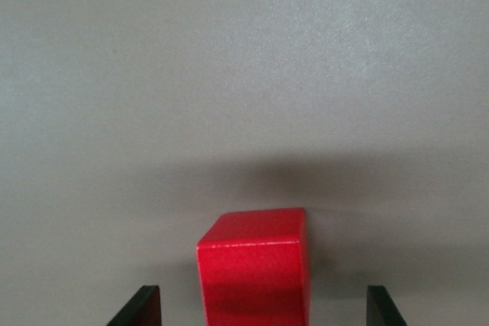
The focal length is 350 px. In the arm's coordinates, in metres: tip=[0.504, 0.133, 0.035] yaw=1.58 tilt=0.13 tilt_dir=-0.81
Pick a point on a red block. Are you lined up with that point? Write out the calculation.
Red block: at (252, 253)
Where the gripper would land: (264, 294)
Gap right in the picture ≈ -0.002 m
Gap up in the picture ≈ 0.027 m
Picture right, in the arm's axes = (cos(yaw), sin(yaw)) = (cos(1.58), sin(1.58)) = (-0.009, 1.000)
Picture up, in the arm's axes = (-sin(yaw), cos(yaw)) = (-1.000, -0.009)
Move = gap right × picture right + gap up × picture up = -0.002 × (-0.009, 1.000) + 0.027 × (-1.000, -0.009) = (-0.027, -0.002) m
Goal = tip + move = (0.504, 0.133) + (-0.027, -0.002) = (0.477, 0.131) m
Distance to move = √((-0.027)² + (-0.002)²) = 0.027 m
Lined up (within 0.02 m)? 0.027 ≥ 0.02, so no
